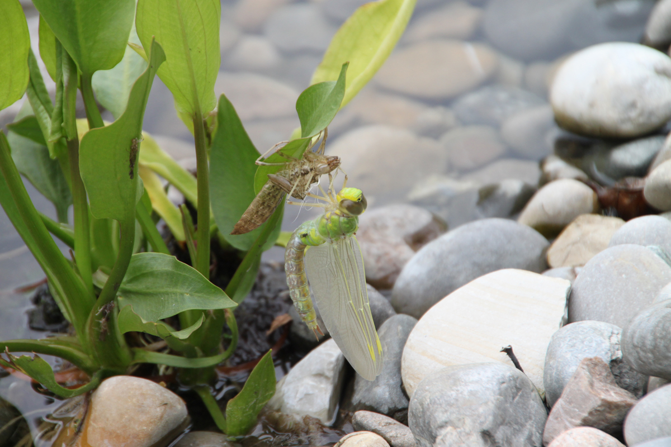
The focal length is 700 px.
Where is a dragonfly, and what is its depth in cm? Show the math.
Position in the image: (335, 279)
Opposite edges: (321, 188), (363, 377)
Apparent span = √((363 − 321)² + (377 − 188)²) = 194 px
True span ≈ 6.5 cm
Depth = focal length × true span / apparent span = 700 × 6.5 / 194 = 23.5 cm
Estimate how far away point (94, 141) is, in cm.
18.5
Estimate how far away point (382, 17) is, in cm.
25.3
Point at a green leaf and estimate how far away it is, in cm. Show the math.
Position in the image: (118, 153)
Opposite edges: (98, 218), (153, 42)
Apparent span = √((153 − 98)² + (218 − 42)²) = 184 px
True span ≈ 5.1 cm
Depth = focal length × true span / apparent span = 700 × 5.1 / 184 = 19.4 cm
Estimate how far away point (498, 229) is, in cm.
32.8
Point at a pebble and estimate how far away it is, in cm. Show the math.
Position in the image: (492, 323)
Opposite edges: (402, 360), (567, 295)
Apparent span = √((567 − 402)² + (360 − 295)²) = 177 px
True span ≈ 6.7 cm
Depth = focal length × true span / apparent span = 700 × 6.7 / 177 = 26.5 cm
